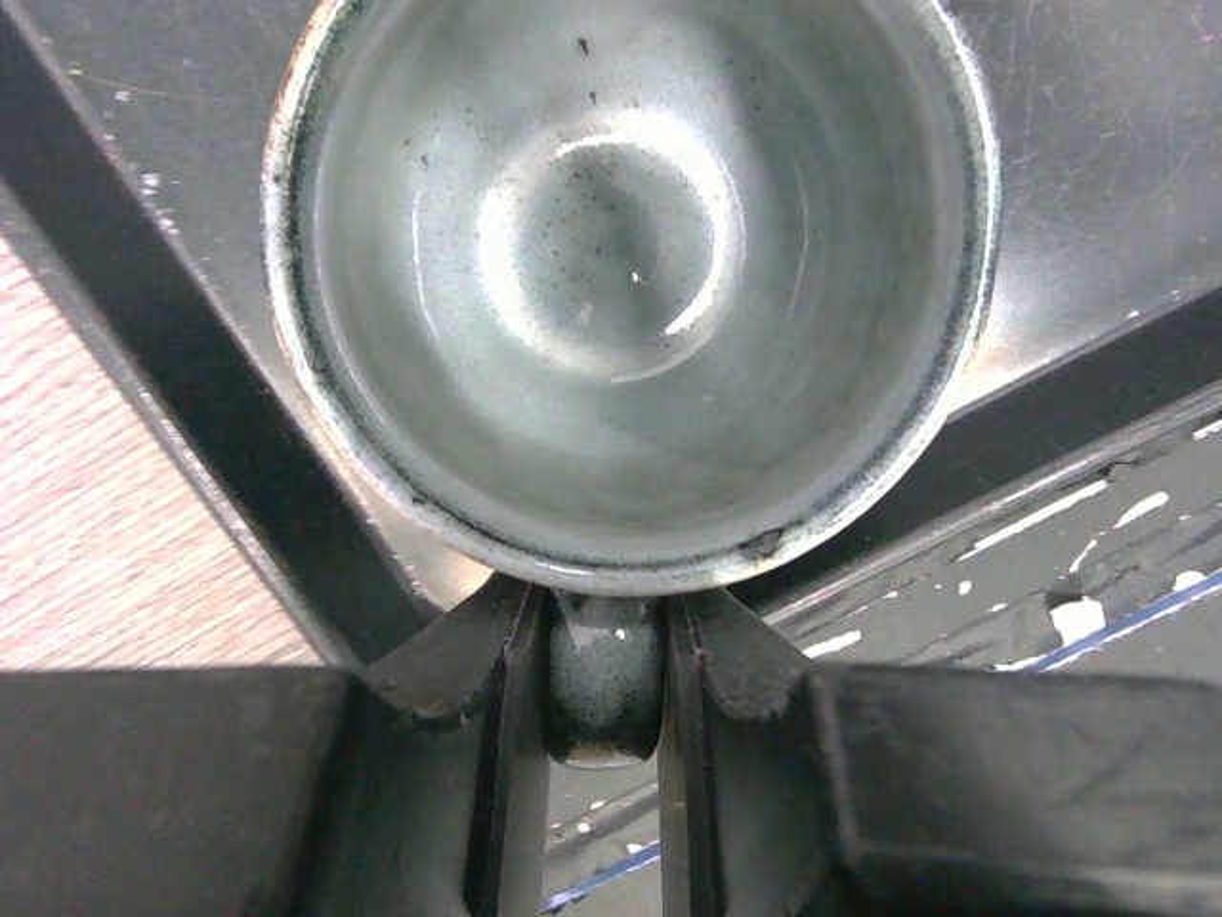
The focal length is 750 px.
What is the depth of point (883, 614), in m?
0.20
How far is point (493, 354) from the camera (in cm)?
13.1
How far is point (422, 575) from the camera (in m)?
0.18
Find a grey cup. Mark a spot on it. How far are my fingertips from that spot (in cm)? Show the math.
Where the fingertips would meet: pixel (600, 547), depth ≈ 14.9 cm
Grey cup: pixel (631, 272), depth ≈ 14.1 cm
Ahead = object depth - fingertip depth = 14.1 - 14.9 = -0.8 cm
Right of the fingertips ≈ 0.6 cm
Down from the fingertips ≈ -5.3 cm
Distance = sqrt(ahead^2 + right^2 + down^2) = sqrt((-0.8)^2 + 0.6^2 + (-5.3)^2) = 5.4 cm
